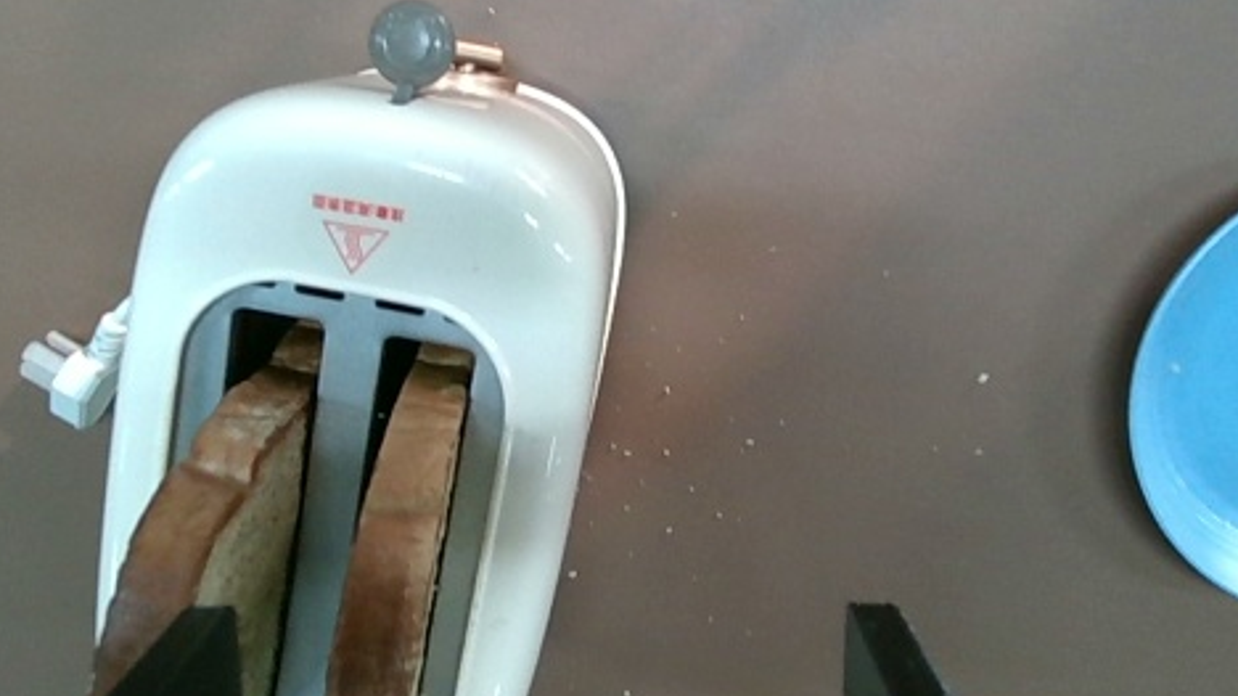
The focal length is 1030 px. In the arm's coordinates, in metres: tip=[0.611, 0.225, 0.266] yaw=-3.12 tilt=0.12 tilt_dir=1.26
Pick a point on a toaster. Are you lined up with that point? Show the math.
Toaster: at (525, 279)
Going straight down, the gripper lands at: (592, 374)
Offset right in the picture ≈ -0.016 m
Offset up in the picture ≈ 0.029 m
Picture right, in the arm's axes = (cos(yaw), sin(yaw)) = (cos(-3.12), sin(-3.12)) = (-1.000, -0.022)
Picture up, in the arm's axes = (-sin(yaw), cos(yaw)) = (0.022, -1.000)
Move = offset right × picture right + offset up × picture up = -0.016 × (-1.000, -0.022) + 0.029 × (0.022, -1.000) = (0.017, -0.029) m
New position = tip + move = (0.611, 0.225) + (0.017, -0.029) = (0.628, 0.196) m
Length of the move = √(0.017² + (-0.029)²) = 0.034 m
Lined up (within 0.02 m)? 0.034 ≥ 0.02, so no
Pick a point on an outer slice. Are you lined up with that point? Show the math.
Outer slice: at (220, 520)
Going straight down, the gripper lands at: (592, 374)
Offset right in the picture ≈ -0.079 m
Offset up in the picture ≈ -0.011 m
Picture right, in the arm's axes = (cos(yaw), sin(yaw)) = (cos(-3.12), sin(-3.12)) = (-1.000, -0.022)
Picture up, in the arm's axes = (-sin(yaw), cos(yaw)) = (0.022, -1.000)
Move = offset right × picture right + offset up × picture up = -0.079 × (-1.000, -0.022) + (-0.011) × (0.022, -1.000) = (0.079, 0.013) m
New position = tip + move = (0.611, 0.225) + (0.079, 0.013) = (0.690, 0.238) m
Length of the move = √(0.079² + 0.013²) = 0.080 m
Lined up (within 0.02 m)? 0.080 ≥ 0.02, so no
